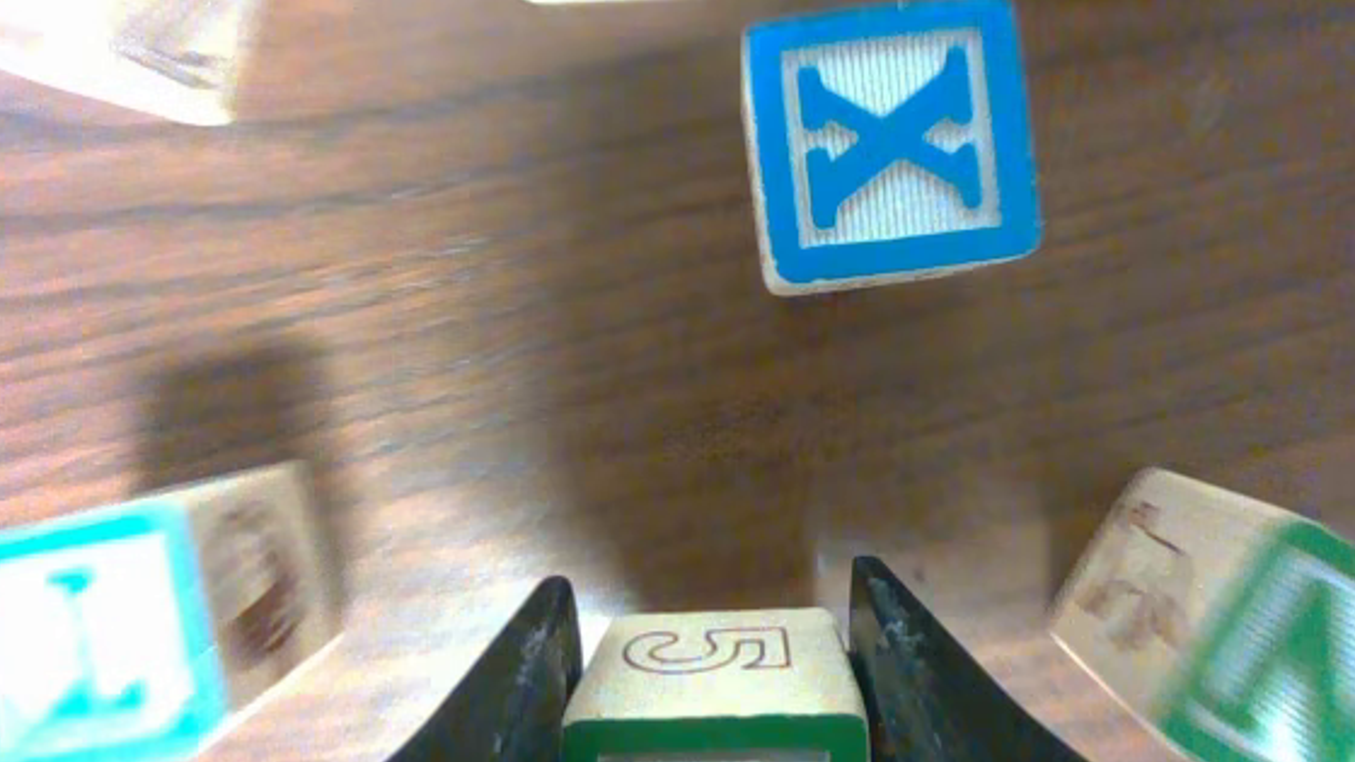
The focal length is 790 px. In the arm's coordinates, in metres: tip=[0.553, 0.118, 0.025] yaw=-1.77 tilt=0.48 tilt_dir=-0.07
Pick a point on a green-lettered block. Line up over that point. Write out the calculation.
Green-lettered block: pixel (707, 693)
Going straight down, the gripper lands at: (692, 639)
Gap right in the image ≈ 0.003 m
Gap up in the image ≈ 0.002 m
Image right, in the arm's axes = (cos(yaw), sin(yaw)) = (cos(-1.77), sin(-1.77)) = (-0.198, -0.980)
Image up, in the arm's axes = (-sin(yaw), cos(yaw)) = (0.980, -0.198)
Move = gap right × image right + gap up × image up = 0.003 × (-0.198, -0.980) + 0.002 × (0.980, -0.198) = (0.001, -0.003) m
Goal = tip + move = (0.553, 0.118) + (0.001, -0.003) = (0.554, 0.115) m
Distance to move = √(0.001² + (-0.003)²) = 0.003 m
Lined up already (within 0.02 m)? 0.003 < 0.02, so yes
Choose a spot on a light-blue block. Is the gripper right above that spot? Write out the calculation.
Light-blue block: pixel (83, 644)
Going straight down, the gripper lands at: (692, 639)
Gap right in the image ≈ -0.073 m
Gap up in the image ≈ -0.001 m
Image right, in the arm's axes = (cos(yaw), sin(yaw)) = (cos(-1.77), sin(-1.77)) = (-0.198, -0.980)
Image up, in the arm's axes = (-sin(yaw), cos(yaw)) = (0.980, -0.198)
Move = gap right × image right + gap up × image up = -0.073 × (-0.198, -0.980) + (-0.001) × (0.980, -0.198) = (0.013, 0.072) m
Goal = tip + move = (0.553, 0.118) + (0.013, 0.072) = (0.566, 0.190) m
Distance to move = √(0.013² + 0.072²) = 0.073 m
Lined up (within 0.02 m)? 0.073 ≥ 0.02, so no
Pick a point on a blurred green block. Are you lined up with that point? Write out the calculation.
Blurred green block: pixel (1283, 644)
Going straight down, the gripper lands at: (692, 639)
Gap right in the image ≈ 0.066 m
Gap up in the image ≈ 0.002 m
Image right, in the arm's axes = (cos(yaw), sin(yaw)) = (cos(-1.77), sin(-1.77)) = (-0.198, -0.980)
Image up, in the arm's axes = (-sin(yaw), cos(yaw)) = (0.980, -0.198)
Move = gap right × image right + gap up × image up = 0.066 × (-0.198, -0.980) + 0.002 × (0.980, -0.198) = (-0.011, -0.065) m
Goal = tip + move = (0.553, 0.118) + (-0.011, -0.065) = (0.542, 0.053) m
Distance to move = √((-0.011)² + (-0.065)²) = 0.066 m
Lined up (within 0.02 m)? 0.066 ≥ 0.02, so no
